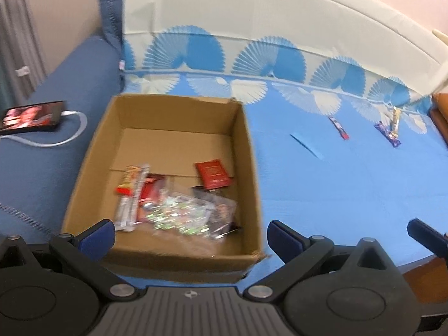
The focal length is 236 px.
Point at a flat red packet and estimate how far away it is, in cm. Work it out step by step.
Location: (213, 174)
Edges: (199, 177), (226, 171)
Size in pixels = sqrt((226 - 199)^2 + (177 - 171)^2) = 28 px
Physical size ≈ 5.6 cm
Distance from the camera = focal length * physical size / size in pixels = 236 * 5.6 / 28 = 47.2 cm
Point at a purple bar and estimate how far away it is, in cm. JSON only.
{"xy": [388, 135], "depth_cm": 61.8}
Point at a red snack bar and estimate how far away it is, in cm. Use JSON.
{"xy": [339, 127], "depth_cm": 63.8}
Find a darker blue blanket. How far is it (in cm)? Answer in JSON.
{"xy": [40, 150], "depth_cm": 34.8}
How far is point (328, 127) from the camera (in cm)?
63.8
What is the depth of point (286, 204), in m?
0.476
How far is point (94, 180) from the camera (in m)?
0.399
